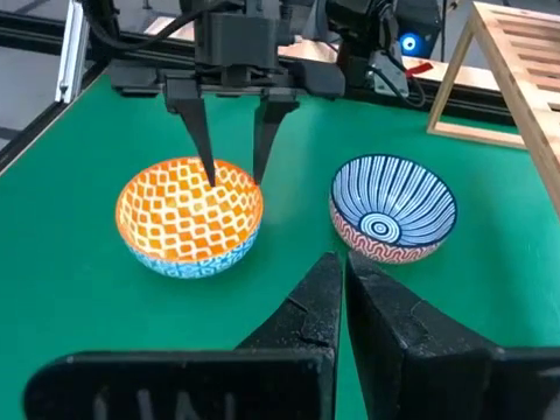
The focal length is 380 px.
Tell me if the grey-blue striped bowl at column 393, row 210 is farther away than point column 215, row 142. Yes or no?
Answer:
no
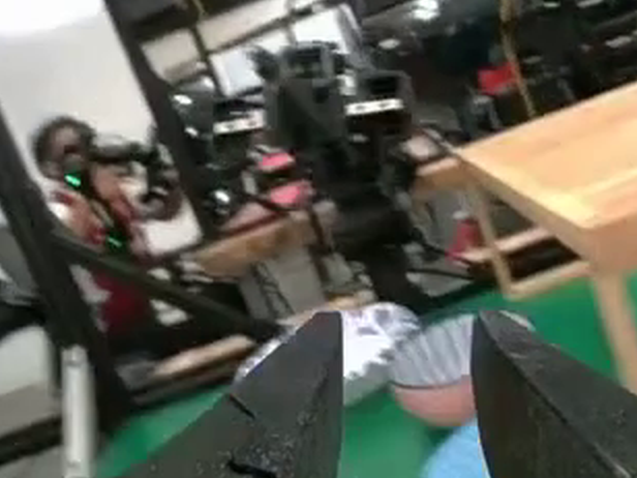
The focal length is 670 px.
Tell me if point column 323, row 135 is farther away than point column 619, row 205. Yes or no?
Answer:
yes
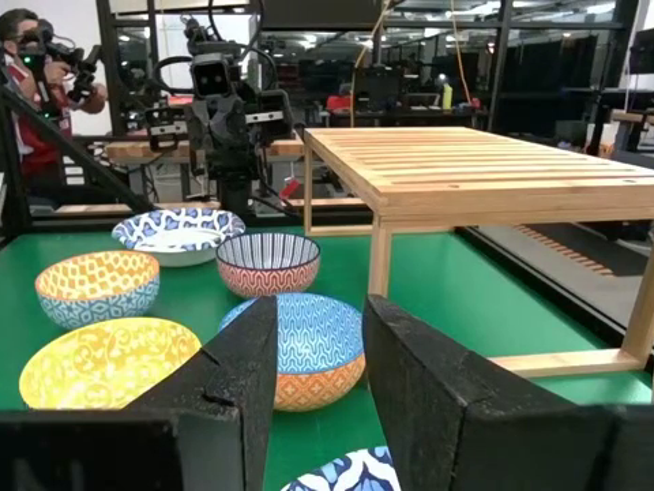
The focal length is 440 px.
Tell me if point column 647, row 116 is farther away than point column 157, row 237. Yes or no?
Answer:
yes
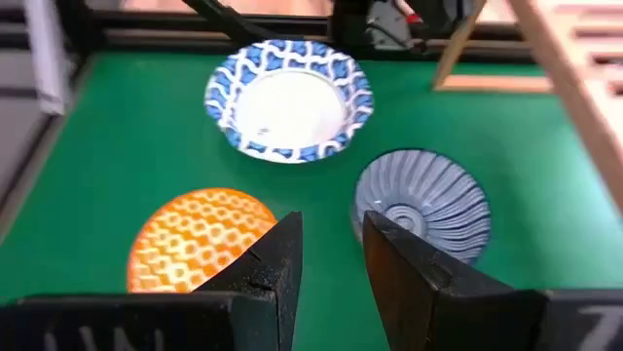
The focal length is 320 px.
Tell me if point column 349, row 146 is farther away than point column 419, row 214. Yes or no?
Answer:
yes
